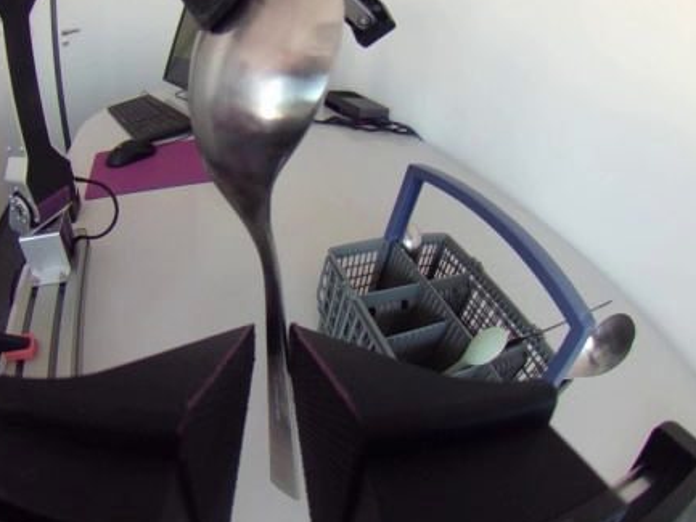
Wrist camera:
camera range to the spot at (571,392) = 0.39 m
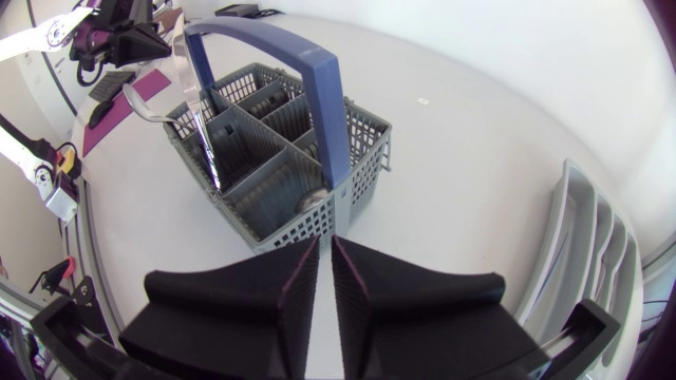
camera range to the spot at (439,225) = 0.27 m
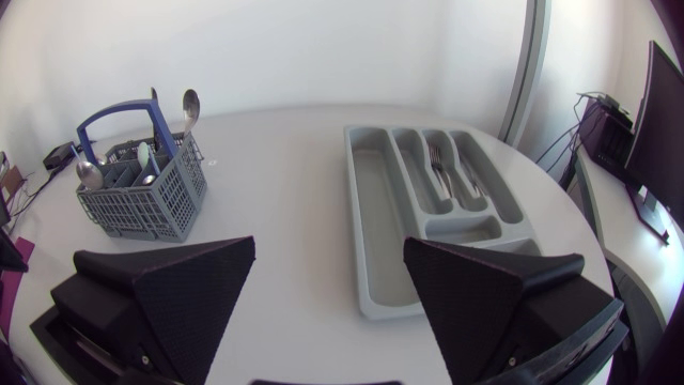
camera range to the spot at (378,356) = 0.21 m
